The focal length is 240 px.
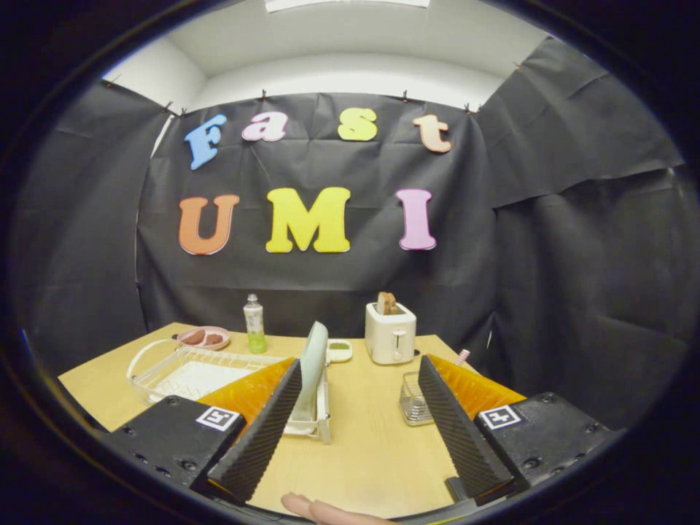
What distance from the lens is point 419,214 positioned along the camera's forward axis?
0.96 m

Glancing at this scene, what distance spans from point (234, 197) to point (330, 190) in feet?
1.40

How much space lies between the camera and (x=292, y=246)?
925mm

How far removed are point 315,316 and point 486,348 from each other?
83.5 centimetres

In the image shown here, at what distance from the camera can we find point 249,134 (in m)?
0.90

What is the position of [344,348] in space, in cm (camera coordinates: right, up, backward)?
(-2.1, -32.4, -73.1)

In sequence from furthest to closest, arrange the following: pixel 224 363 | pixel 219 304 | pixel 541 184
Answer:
pixel 219 304
pixel 541 184
pixel 224 363

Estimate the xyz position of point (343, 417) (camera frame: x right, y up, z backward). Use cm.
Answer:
(-1.7, -34.3, -35.9)

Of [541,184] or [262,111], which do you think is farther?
[262,111]

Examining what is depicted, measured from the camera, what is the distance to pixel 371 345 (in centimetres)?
65.4

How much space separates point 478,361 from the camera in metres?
0.94

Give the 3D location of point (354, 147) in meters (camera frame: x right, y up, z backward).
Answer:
(0.014, 0.599, -0.949)

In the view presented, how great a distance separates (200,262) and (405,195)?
0.95 metres

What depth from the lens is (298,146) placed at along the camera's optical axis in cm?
92.8

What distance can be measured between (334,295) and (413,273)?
34.3 cm

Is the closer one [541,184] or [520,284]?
[541,184]

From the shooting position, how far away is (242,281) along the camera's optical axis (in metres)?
0.90

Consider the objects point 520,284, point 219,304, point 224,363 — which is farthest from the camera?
point 219,304

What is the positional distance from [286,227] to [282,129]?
571 mm

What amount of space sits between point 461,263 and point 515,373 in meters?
0.61

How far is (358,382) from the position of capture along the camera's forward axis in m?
0.52

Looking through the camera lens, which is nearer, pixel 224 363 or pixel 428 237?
pixel 224 363

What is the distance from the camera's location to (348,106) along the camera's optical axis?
94.6 centimetres
